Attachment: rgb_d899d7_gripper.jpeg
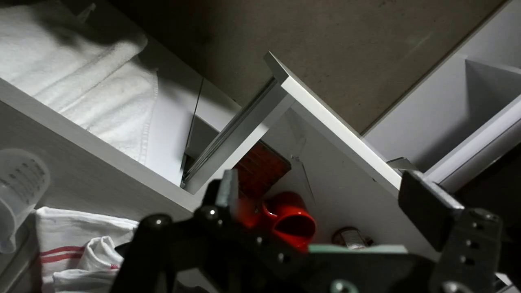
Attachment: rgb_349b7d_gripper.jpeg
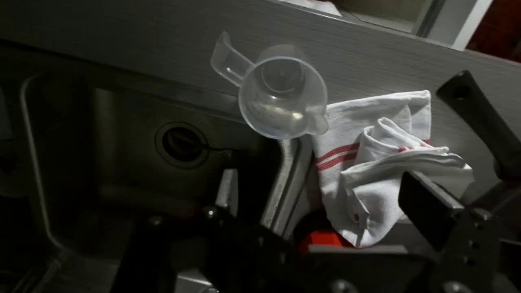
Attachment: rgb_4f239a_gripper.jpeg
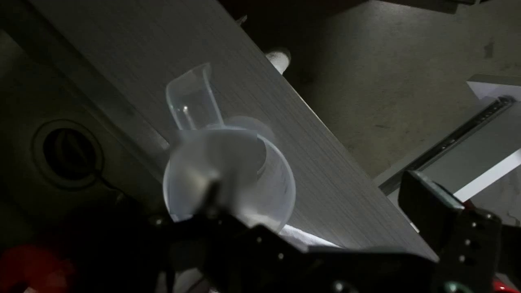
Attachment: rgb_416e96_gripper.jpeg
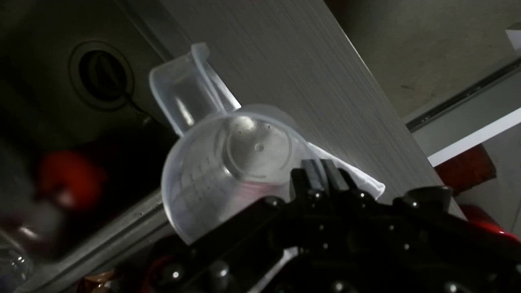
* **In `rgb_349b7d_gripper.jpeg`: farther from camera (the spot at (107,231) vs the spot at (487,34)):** spot at (107,231)
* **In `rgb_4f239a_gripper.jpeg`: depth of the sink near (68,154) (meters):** 0.476
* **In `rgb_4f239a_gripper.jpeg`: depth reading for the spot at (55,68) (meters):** 0.257
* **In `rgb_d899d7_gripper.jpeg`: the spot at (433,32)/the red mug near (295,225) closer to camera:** red mug near (295,225)
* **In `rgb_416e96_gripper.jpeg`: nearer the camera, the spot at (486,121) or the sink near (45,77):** spot at (486,121)
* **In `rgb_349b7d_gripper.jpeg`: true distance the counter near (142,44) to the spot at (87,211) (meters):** 0.490
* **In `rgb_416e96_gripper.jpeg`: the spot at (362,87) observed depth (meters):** 0.276
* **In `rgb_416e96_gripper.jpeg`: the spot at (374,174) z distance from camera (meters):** 0.306
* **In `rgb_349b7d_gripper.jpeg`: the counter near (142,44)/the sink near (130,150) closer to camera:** counter
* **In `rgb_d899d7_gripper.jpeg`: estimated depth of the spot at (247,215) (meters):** 0.597
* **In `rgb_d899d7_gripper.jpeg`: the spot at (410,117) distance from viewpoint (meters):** 1.328
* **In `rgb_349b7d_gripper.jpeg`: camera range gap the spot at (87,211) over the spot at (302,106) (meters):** 0.306
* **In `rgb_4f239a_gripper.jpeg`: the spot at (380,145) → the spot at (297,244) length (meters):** 1.041
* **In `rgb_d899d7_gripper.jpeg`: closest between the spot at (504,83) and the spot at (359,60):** spot at (504,83)
